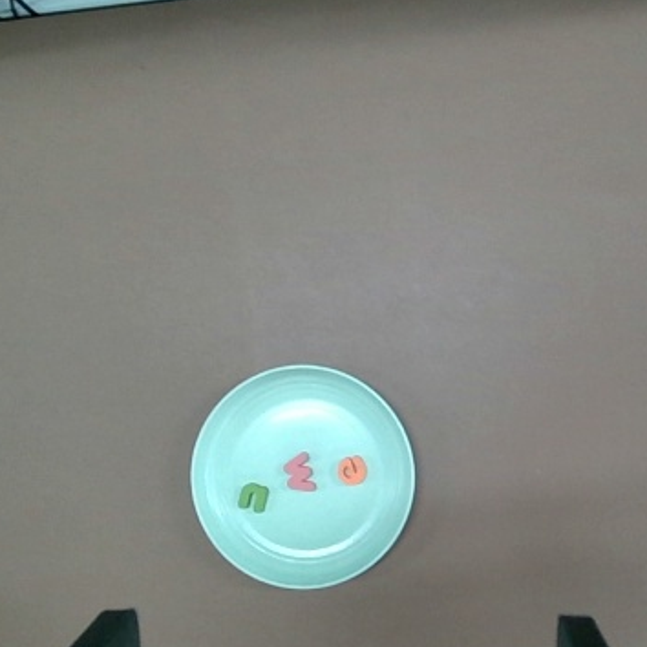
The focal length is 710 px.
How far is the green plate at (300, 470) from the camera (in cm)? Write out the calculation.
Physical span ≈ 19.7 cm
Edges: (303, 366), (303, 587)
Apparent span = 587 - 366 = 221 px
Depth = focal length · physical span / apparent span = 710 · 19.7 / 221 = 63.3 cm
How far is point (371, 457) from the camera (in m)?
0.643
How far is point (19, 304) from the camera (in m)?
0.659
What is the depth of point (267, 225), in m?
0.654
